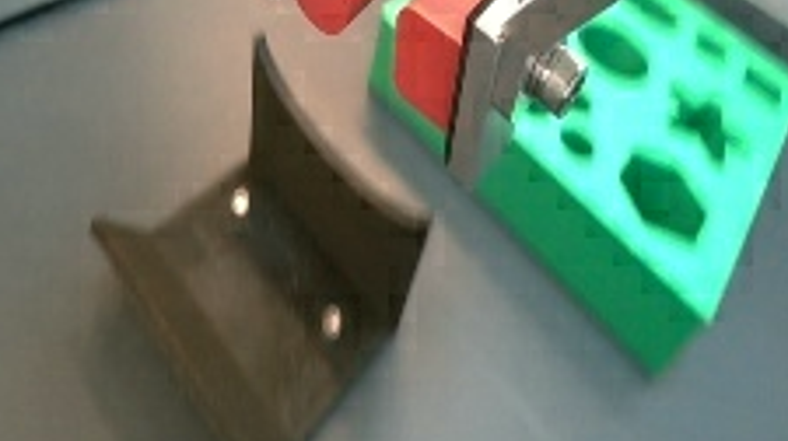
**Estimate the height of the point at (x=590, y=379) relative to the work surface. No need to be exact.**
0 cm.

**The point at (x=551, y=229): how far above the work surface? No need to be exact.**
2 cm.

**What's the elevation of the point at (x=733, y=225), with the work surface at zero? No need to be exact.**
5 cm.

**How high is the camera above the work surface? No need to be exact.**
26 cm.

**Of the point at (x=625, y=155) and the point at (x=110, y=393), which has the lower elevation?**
The point at (x=110, y=393).

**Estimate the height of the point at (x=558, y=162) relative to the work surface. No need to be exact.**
5 cm.

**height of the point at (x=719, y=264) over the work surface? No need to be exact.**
5 cm.

